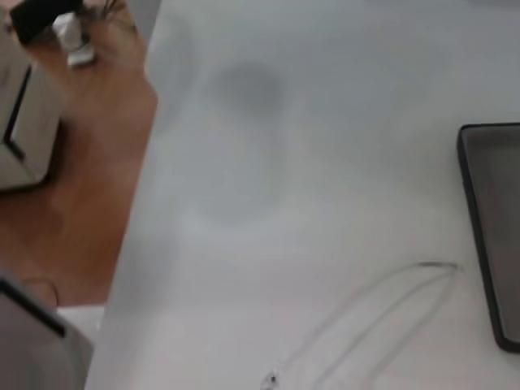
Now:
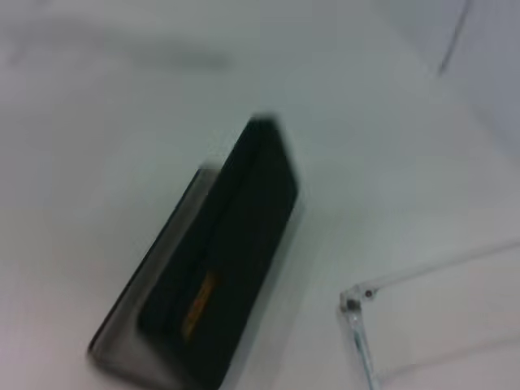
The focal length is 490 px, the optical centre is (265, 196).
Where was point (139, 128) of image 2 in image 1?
[450, 57]
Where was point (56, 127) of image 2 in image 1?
[372, 53]
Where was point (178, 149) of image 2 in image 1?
[491, 80]
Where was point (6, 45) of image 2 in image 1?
out of view
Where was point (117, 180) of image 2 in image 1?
[429, 104]
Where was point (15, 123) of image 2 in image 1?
[337, 47]
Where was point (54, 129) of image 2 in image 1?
[371, 54]
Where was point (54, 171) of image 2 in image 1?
[371, 91]
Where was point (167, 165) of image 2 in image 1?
[480, 94]
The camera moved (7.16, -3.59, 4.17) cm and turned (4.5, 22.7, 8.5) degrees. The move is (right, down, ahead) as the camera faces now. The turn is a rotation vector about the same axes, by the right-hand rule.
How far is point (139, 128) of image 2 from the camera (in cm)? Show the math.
Same point in image 1: (450, 57)
Lens distortion: small
With the camera's turn undone = (450, 57) rotated by (-4.5, -22.7, -8.5) degrees = (229, 95)
Disparity in x = 229 − 139 = 90 px
Pixels from centre = 229 − 265 = -36 px
Depth = (focal length × move right − pixels from centre × move ahead) / disparity = (490 × 7.16 − (-36) × 4.17) / 90 = (3508.4 − (-150.12)) / 90 = 3658.52 / 90 = 40.7 cm
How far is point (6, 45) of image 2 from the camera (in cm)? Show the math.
Same point in image 1: out of view, so can't triangulate
Depth by eye ≈ 48.9 cm
